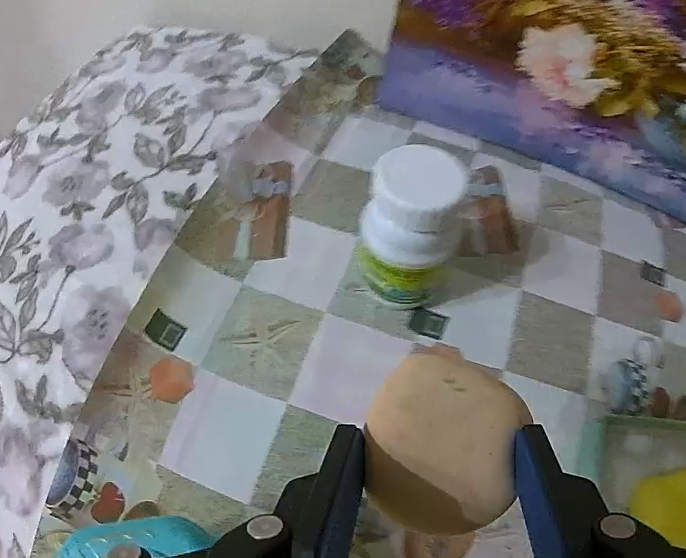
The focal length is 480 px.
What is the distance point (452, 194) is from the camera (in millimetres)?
239

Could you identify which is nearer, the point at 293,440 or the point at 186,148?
the point at 293,440

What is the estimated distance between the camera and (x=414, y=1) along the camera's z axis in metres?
0.354

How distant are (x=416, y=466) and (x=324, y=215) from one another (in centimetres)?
27.0

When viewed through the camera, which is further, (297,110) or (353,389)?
(297,110)

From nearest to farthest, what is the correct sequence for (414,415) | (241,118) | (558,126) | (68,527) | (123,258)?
(414,415) < (68,527) < (123,258) < (558,126) < (241,118)

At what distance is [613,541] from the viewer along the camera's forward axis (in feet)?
0.197

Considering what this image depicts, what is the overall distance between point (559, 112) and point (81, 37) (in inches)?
28.04

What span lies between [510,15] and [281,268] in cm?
27.3

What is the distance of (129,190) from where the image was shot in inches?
14.81

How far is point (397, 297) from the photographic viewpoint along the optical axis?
0.975 ft

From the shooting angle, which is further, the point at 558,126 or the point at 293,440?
the point at 558,126

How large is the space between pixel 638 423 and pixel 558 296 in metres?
0.114

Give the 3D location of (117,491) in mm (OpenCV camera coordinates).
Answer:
(-142, 122, 245)

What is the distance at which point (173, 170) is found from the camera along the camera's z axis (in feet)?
1.274

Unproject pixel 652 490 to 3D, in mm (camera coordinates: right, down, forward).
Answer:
(178, 124, 215)

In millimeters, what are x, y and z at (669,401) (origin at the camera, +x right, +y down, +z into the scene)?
(234, 87, 277)

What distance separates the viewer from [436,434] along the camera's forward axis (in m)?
0.110

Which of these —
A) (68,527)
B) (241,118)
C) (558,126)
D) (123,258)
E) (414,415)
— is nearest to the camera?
(414,415)

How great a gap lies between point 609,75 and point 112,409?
0.445 m

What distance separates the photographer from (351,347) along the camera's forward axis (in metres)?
0.303

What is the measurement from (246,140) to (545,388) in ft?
0.965

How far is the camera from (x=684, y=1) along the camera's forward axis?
256 millimetres
